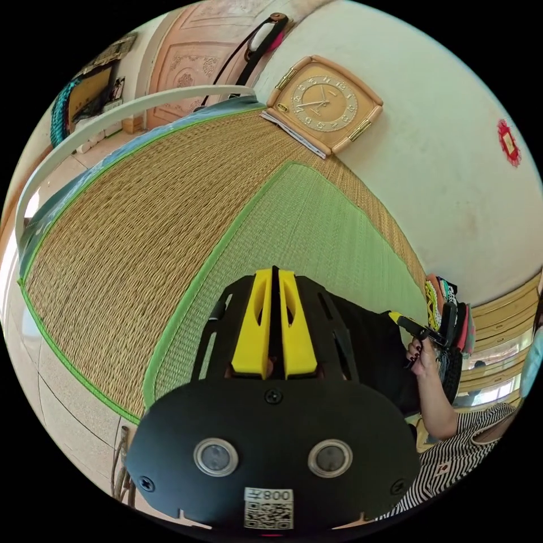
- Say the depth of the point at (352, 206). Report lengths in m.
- Roughly 0.566 m from the viewpoint.
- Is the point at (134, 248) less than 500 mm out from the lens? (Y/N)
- Y
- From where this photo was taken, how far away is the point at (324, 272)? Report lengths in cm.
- 39.3 cm.
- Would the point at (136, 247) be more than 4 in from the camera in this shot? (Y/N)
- Y
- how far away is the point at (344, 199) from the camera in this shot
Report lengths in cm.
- Roughly 55.2 cm from the viewpoint.
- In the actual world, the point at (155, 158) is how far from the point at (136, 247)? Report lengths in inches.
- It comes to 9.9 in.
